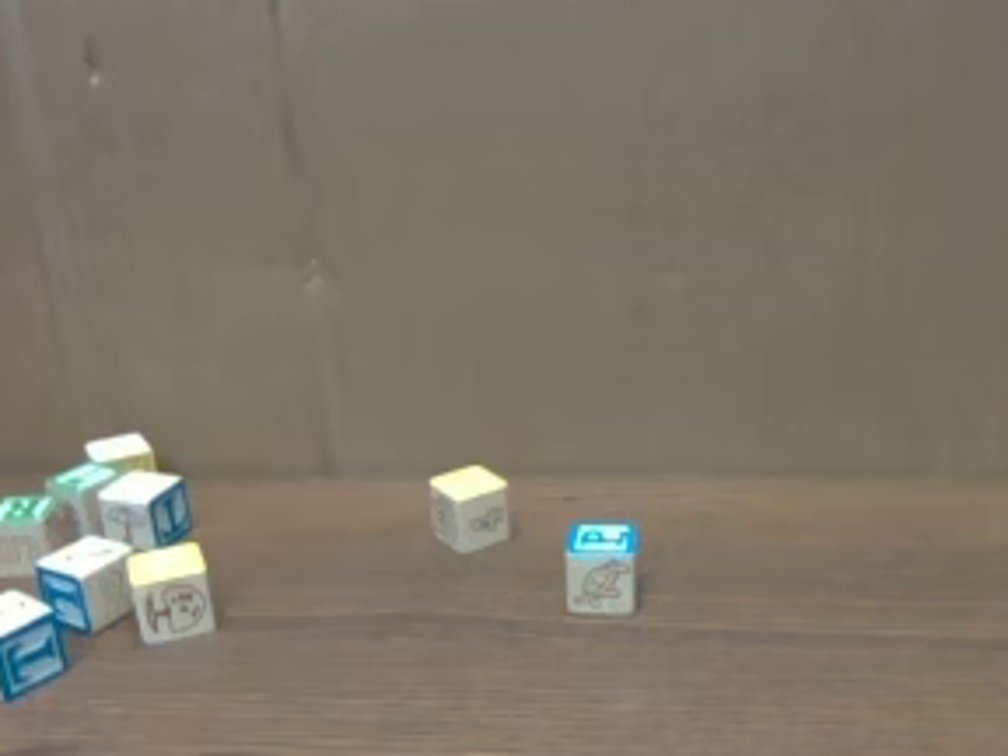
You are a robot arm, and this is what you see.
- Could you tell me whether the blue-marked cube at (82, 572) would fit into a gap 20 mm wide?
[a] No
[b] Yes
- [a]
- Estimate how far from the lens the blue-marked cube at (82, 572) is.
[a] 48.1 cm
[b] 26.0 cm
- [a]
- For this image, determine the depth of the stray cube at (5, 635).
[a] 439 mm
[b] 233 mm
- [a]
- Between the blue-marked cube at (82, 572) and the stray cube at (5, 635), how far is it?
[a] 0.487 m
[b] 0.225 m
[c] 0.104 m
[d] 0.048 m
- [d]
